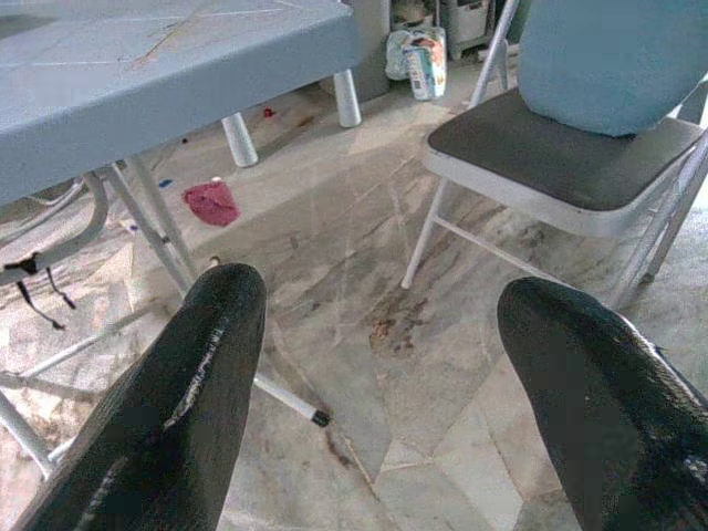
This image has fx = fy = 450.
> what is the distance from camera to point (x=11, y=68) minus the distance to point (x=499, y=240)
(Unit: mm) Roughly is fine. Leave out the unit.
-806
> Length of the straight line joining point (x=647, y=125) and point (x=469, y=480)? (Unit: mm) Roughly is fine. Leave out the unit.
670
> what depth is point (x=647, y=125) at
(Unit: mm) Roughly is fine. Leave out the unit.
728
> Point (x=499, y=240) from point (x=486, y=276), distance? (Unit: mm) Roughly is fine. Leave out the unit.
130
